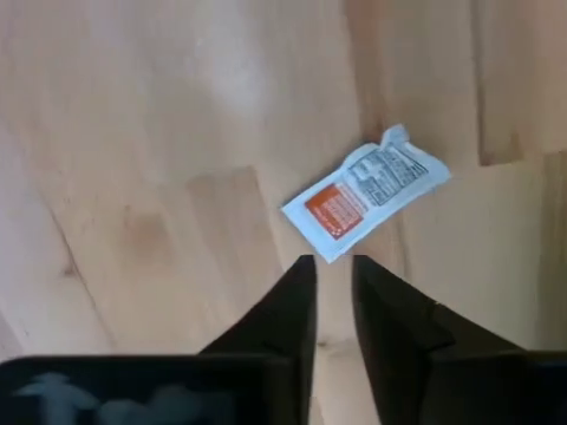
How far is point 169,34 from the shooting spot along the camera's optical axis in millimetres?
136

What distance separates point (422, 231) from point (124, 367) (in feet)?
0.474

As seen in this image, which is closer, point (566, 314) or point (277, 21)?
point (277, 21)

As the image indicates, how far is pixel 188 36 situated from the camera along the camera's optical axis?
0.136 meters

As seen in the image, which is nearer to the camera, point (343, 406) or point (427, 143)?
point (427, 143)

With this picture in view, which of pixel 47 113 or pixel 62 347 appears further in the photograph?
pixel 62 347

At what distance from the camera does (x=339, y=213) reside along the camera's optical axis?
0.159 meters

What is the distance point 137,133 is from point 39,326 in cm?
11.1

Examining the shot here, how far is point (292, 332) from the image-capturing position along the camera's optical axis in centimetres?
6.4

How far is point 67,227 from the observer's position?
167 millimetres

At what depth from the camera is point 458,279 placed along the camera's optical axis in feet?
0.550

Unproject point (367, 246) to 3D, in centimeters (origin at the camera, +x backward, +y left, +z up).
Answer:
(-16.4, -3.7, -1.4)

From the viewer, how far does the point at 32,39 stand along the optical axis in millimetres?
140

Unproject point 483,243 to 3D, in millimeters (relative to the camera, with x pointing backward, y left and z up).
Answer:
(-160, -86, -13)

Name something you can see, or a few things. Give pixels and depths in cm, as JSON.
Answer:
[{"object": "white-and-orange foil sachet", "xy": [365, 193], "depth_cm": 15.5}]

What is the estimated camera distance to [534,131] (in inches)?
5.56

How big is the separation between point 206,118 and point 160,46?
29 mm

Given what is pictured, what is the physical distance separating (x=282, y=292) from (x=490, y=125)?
11.2cm
